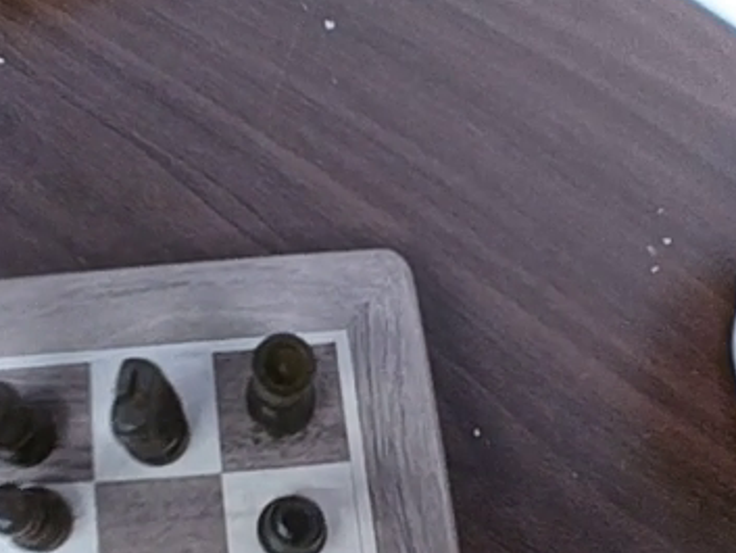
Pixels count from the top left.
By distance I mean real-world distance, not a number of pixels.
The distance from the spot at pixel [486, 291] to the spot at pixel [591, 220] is 49 mm.
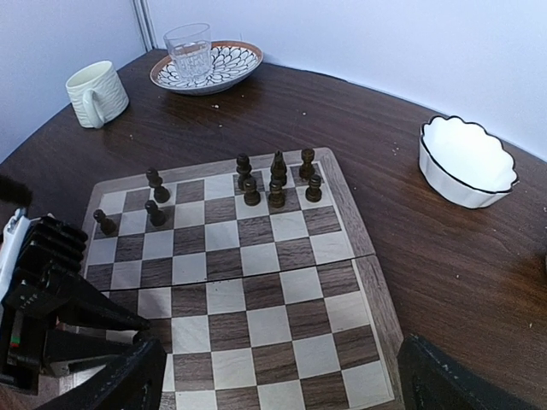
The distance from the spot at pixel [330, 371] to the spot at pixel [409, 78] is 462 mm.
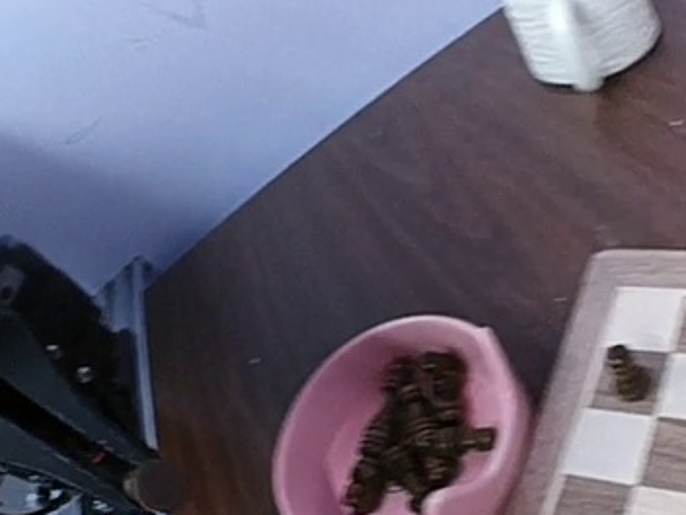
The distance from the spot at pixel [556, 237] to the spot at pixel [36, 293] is 269 mm.
